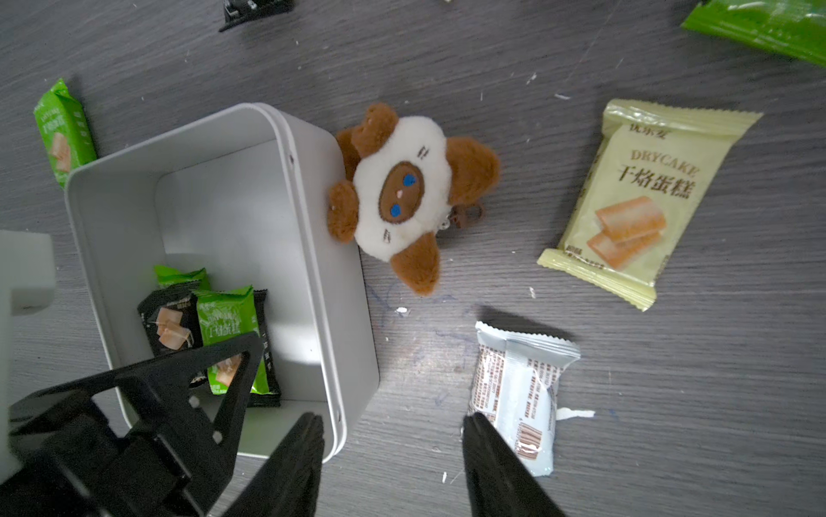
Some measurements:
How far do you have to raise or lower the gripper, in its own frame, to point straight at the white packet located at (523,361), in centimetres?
Go 3.1 cm down.
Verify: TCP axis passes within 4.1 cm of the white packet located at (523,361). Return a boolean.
false
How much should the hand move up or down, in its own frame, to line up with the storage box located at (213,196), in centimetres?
Around 2.8 cm up, I think.
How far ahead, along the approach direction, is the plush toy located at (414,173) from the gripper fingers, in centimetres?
About 8.4 cm along the axis.
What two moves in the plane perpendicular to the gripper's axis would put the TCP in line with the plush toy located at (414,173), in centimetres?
Shift 0.5 cm right and 5.9 cm up.
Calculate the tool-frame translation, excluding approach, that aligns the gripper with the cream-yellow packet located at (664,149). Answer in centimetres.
Go 11.7 cm right and 7.1 cm up.
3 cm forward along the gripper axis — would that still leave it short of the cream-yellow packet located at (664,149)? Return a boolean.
true
